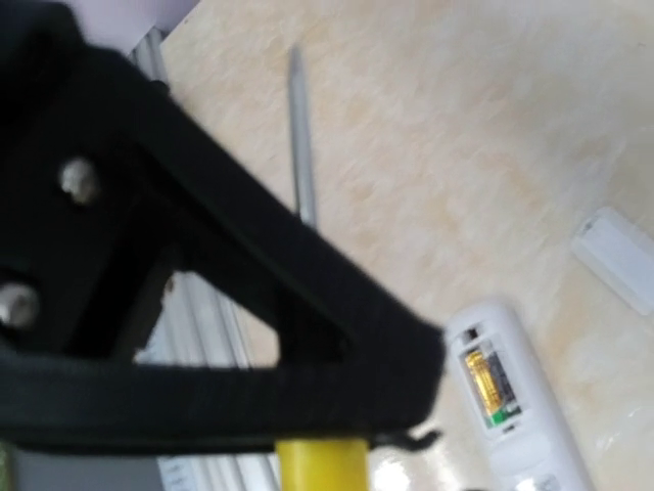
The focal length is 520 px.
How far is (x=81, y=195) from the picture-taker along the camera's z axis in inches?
3.07

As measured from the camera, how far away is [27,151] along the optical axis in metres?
0.07

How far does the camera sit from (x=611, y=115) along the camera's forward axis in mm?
289

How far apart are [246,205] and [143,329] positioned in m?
0.04

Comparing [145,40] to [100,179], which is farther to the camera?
[145,40]

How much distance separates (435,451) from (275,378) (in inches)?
10.31

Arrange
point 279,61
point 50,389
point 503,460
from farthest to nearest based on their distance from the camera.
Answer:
1. point 279,61
2. point 503,460
3. point 50,389

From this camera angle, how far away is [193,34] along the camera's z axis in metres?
0.59

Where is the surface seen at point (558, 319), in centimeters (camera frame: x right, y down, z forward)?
(13.5, 4.2, 28.0)

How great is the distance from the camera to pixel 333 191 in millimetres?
400

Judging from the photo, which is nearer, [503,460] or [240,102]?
[503,460]

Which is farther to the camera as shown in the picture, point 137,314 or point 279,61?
point 279,61

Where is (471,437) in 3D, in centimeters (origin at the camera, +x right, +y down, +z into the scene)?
(8.8, 11.3, 29.0)

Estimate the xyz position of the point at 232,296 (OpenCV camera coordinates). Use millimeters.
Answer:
(-19, 10, 108)

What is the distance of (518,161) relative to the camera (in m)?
0.32

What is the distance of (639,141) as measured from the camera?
0.28 m

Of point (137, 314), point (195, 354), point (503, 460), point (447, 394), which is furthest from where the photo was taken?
point (195, 354)

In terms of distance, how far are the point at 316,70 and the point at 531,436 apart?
1.118ft

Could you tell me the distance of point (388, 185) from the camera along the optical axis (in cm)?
37.1

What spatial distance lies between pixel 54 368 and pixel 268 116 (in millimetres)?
426

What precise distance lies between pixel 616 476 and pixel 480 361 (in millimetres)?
97

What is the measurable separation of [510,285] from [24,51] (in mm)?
286

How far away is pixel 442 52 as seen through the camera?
0.37m
